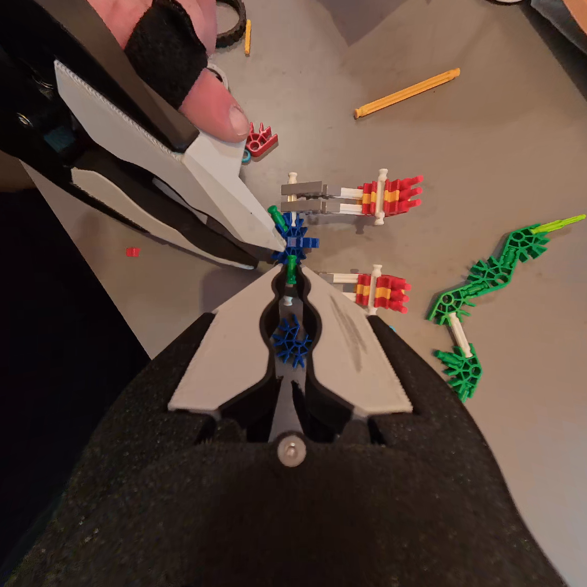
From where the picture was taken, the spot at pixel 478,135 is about 191 millimetres away.
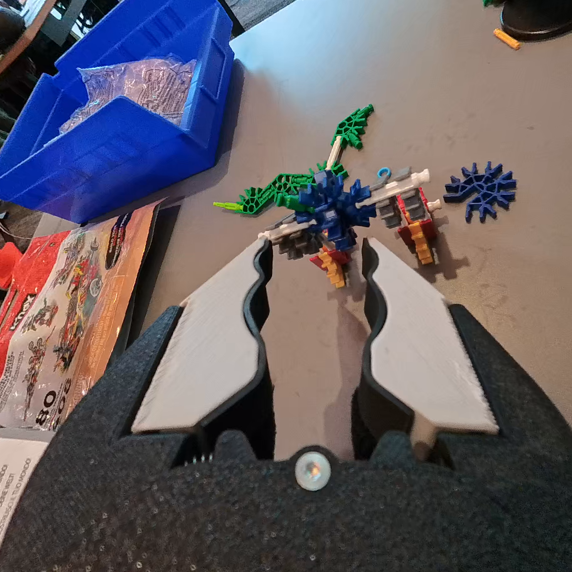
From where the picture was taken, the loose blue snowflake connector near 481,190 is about 165 millimetres away.
